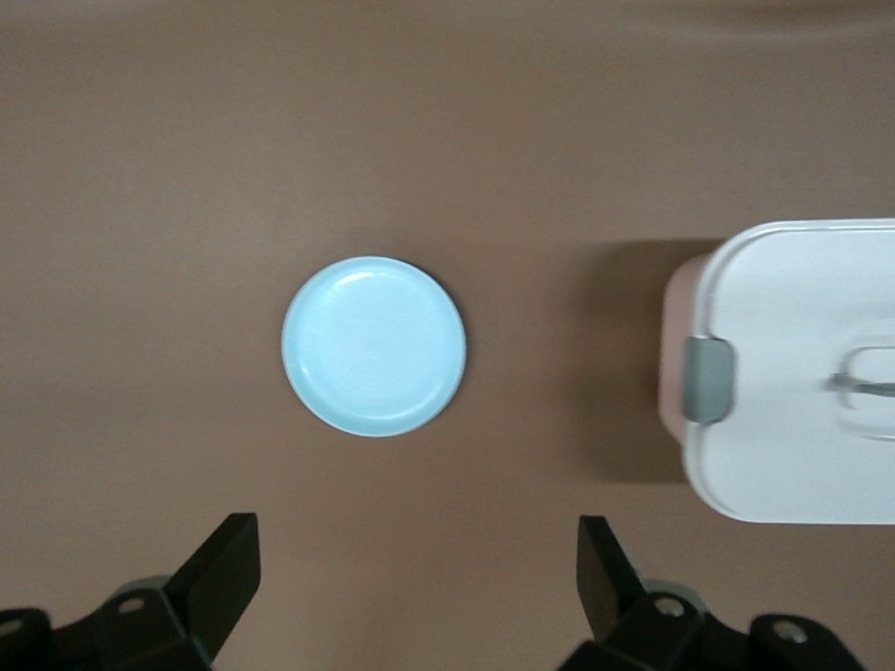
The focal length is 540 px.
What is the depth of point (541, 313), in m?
0.56
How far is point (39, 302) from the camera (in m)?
0.57
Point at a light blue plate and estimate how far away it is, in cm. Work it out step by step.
Location: (374, 338)
Endpoints: (283, 347), (464, 347)
Size in the image = 464 − 283 = 181 px
True size ≈ 18.7 cm
Depth = focal length × true size ÷ size in the image = 540 × 18.7 ÷ 181 = 55.8 cm
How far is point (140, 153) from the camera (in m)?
0.55
